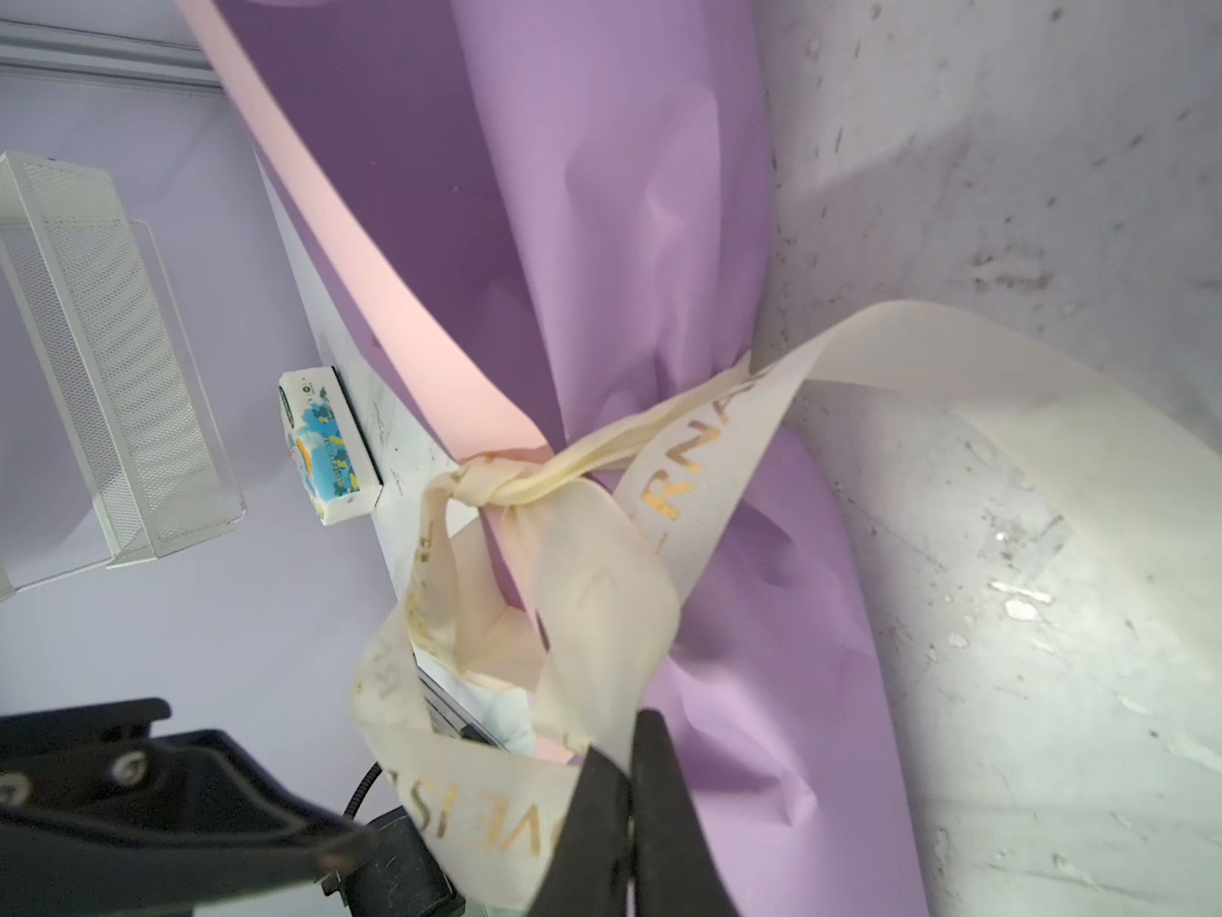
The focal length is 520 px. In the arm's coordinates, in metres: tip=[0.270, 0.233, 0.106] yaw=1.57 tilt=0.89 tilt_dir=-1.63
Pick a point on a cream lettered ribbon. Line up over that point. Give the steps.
Cream lettered ribbon: at (1201, 520)
Going straight down, the gripper lands at: (717, 660)
Error right in the image ≈ 0.057 m
Error up in the image ≈ 0.035 m
Image right, in the arm's axes = (cos(yaw), sin(yaw)) = (cos(1.57), sin(1.57)) = (0.001, 1.000)
Image up, in the arm's axes = (-sin(yaw), cos(yaw)) = (-1.000, 0.001)
Move = error right × image right + error up × image up = 0.057 × (0.001, 1.000) + 0.035 × (-1.000, 0.001) = (-0.035, 0.057) m
New position = tip + move = (0.270, 0.233) + (-0.035, 0.057) = (0.235, 0.290) m
Distance to move = √((-0.035)² + 0.057²) = 0.067 m
Lined up already (within 0.02 m)? 0.067 ≥ 0.02, so no
